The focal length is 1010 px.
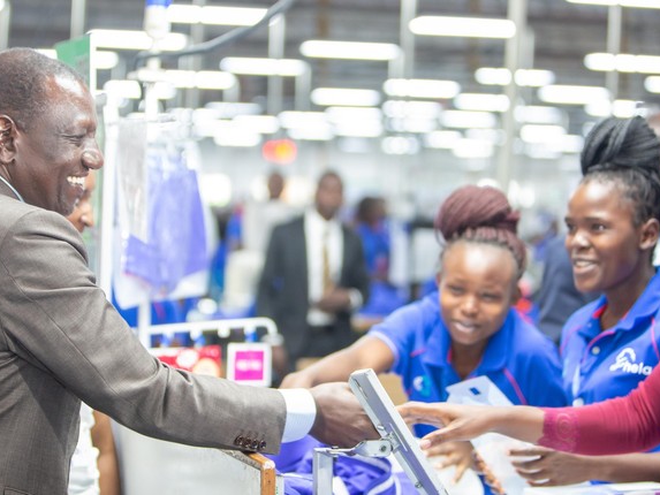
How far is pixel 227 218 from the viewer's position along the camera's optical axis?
13.0m

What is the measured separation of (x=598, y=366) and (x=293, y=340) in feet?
13.6

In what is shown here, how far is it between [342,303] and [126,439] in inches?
163

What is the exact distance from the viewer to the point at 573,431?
245 cm

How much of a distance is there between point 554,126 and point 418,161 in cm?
451

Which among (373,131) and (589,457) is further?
(373,131)

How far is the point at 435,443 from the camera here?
2261 millimetres

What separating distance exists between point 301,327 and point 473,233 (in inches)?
155

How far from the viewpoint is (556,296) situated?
4075 millimetres

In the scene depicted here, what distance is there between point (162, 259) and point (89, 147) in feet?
4.12

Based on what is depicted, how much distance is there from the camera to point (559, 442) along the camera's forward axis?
8.08ft

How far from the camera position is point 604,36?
17.4 metres

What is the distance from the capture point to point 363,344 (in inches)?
113

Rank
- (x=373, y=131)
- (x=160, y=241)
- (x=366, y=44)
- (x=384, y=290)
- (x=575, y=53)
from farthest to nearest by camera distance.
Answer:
(x=373, y=131) → (x=575, y=53) → (x=366, y=44) → (x=384, y=290) → (x=160, y=241)

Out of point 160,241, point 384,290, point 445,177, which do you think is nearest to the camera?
point 160,241

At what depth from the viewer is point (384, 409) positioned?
5.92ft

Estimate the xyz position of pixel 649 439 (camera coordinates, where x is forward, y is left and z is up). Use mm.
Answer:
(2438, -768, -461)

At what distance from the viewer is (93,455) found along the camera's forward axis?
2.68 metres

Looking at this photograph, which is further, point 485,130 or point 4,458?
point 485,130

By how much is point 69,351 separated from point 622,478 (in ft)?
4.76

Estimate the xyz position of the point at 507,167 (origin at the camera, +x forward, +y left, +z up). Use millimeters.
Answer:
(4573, -802, 362)

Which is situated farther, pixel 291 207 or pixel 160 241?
pixel 291 207

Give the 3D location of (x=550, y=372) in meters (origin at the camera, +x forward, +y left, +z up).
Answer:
(2.77, -0.60, -0.34)
